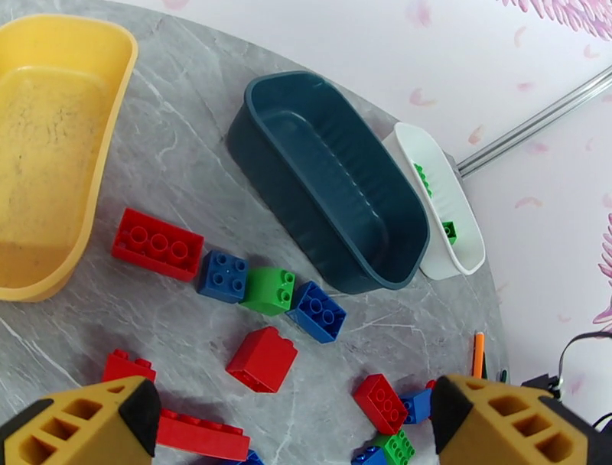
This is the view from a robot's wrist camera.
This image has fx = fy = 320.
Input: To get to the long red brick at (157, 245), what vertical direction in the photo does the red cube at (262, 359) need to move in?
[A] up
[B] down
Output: A
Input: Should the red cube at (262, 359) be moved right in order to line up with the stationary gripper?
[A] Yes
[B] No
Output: A
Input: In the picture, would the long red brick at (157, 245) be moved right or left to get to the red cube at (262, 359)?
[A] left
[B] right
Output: B
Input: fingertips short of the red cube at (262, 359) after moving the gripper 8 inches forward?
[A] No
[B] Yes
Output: A
